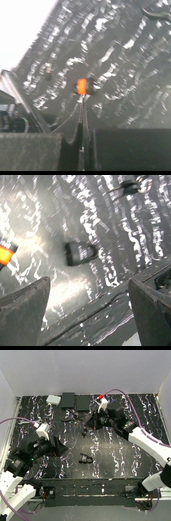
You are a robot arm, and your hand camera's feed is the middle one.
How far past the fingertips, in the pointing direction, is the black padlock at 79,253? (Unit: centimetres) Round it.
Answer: Around 16 centimetres to go.
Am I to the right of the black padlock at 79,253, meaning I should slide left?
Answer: yes
